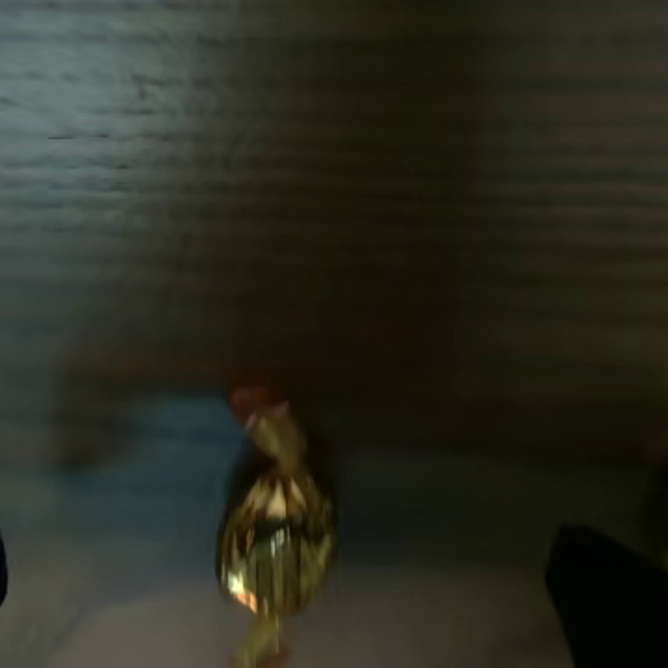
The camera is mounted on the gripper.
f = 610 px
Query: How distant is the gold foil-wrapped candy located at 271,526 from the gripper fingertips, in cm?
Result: 0.8 cm
